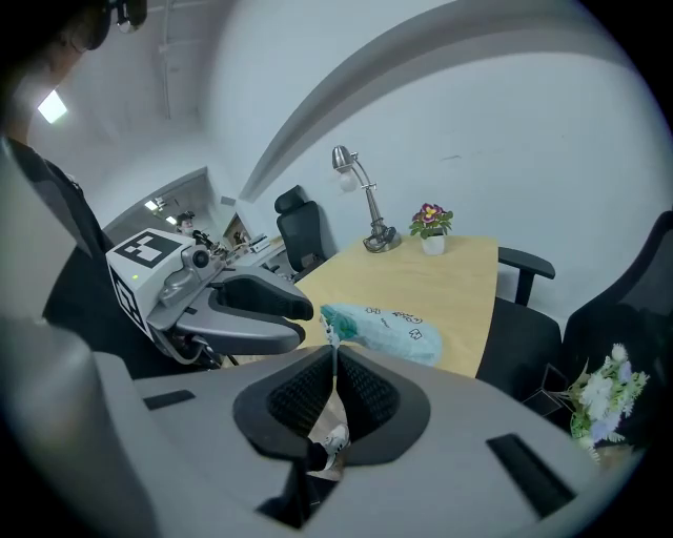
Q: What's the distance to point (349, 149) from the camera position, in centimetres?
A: Around 74.2 cm
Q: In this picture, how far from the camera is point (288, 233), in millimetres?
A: Around 1354 mm
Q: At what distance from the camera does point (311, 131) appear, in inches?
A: Around 31.6 in
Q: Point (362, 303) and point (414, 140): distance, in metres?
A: Around 0.694 m
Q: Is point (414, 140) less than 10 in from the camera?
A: Nope
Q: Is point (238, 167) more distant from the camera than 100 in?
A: Nope
